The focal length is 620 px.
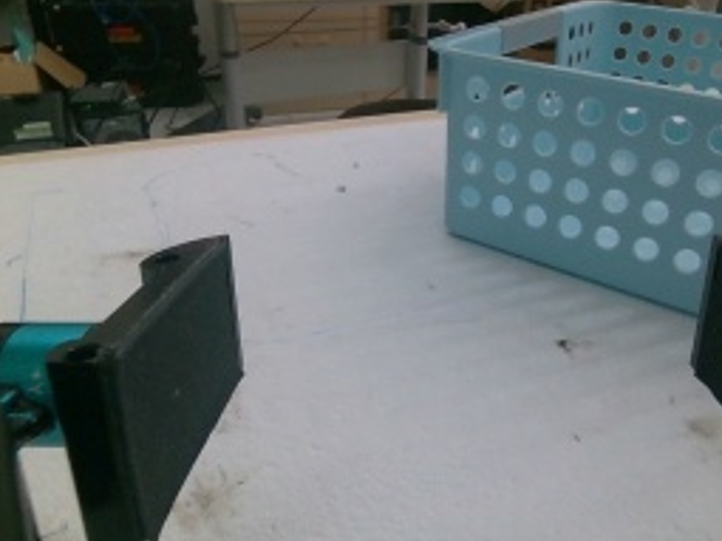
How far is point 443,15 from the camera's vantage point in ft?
6.445

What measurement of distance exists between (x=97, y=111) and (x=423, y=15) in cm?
97.3

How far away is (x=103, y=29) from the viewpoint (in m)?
2.452

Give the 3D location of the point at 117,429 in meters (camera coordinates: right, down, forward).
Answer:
(-0.026, 0.017, 0.069)

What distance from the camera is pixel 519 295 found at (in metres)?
0.239

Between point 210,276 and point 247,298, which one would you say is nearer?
point 210,276

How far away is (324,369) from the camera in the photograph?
0.204 meters

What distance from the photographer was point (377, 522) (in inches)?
6.05

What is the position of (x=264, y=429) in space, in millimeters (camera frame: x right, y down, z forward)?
(-28, 46, 182)

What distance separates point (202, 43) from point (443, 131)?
2543 millimetres

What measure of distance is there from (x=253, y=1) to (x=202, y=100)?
4.939 feet

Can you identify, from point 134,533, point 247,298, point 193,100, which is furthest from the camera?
point 193,100

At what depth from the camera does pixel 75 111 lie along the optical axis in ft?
5.010

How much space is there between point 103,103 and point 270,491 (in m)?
1.579

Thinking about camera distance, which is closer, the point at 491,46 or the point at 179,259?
the point at 179,259

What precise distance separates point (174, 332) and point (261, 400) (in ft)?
0.381

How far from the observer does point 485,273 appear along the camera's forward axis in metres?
0.253

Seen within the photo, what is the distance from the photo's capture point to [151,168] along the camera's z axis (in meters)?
0.350

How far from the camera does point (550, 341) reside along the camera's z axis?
0.703ft

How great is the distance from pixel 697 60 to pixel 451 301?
21.7 cm

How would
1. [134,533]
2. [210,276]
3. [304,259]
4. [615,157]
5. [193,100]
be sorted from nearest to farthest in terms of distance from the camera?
[134,533] → [210,276] → [615,157] → [304,259] → [193,100]

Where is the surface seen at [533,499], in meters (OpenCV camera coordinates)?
(0.045, 0.060, 0.158)

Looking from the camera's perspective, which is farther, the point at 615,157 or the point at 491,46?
the point at 491,46
